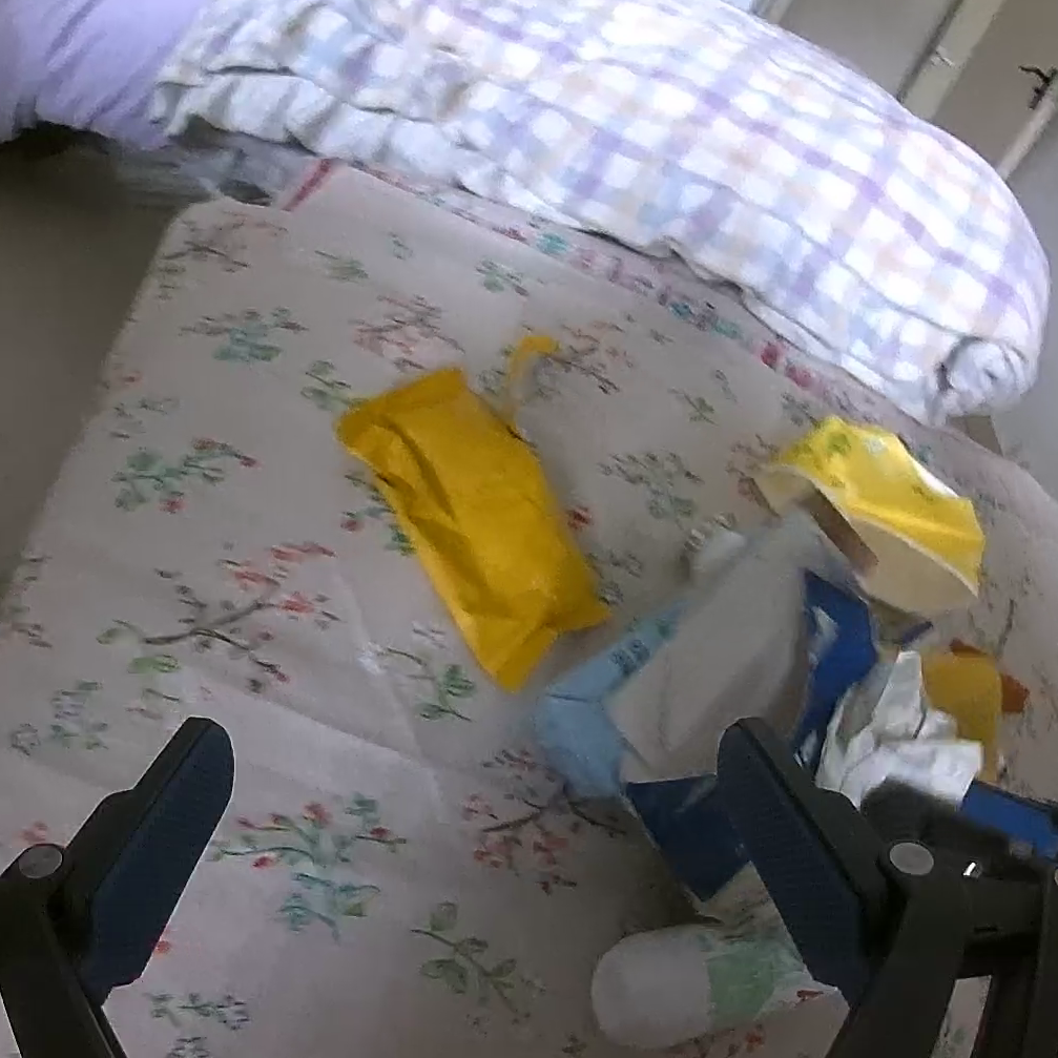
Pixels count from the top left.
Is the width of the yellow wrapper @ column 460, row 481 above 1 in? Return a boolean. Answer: true
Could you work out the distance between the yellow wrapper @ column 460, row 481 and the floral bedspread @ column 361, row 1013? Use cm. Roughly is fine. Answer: around 19 cm
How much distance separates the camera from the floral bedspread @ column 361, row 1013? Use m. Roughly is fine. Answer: around 0.15 m
